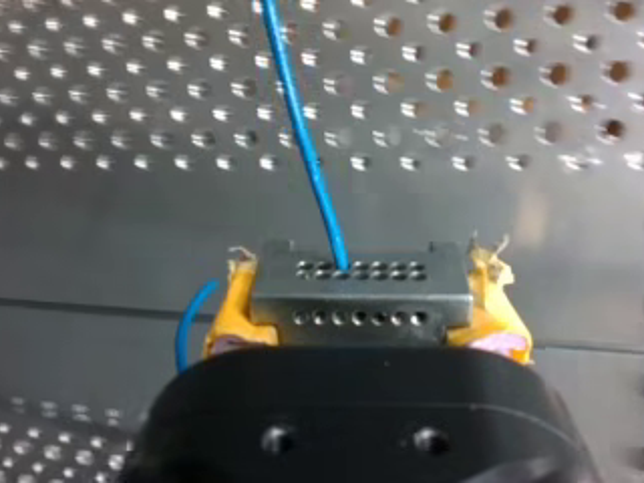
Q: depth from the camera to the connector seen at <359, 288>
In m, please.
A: 0.118 meters from the camera.
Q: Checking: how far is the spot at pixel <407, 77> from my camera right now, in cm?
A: Roughly 22.6 centimeters from the viewpoint.
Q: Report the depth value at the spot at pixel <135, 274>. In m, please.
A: 0.285 meters or so.
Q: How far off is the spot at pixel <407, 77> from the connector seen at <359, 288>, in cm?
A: I get 13.1 centimeters.
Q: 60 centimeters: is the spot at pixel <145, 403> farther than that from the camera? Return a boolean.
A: False
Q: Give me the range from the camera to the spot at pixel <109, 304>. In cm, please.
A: Looks like 29.3 centimeters.
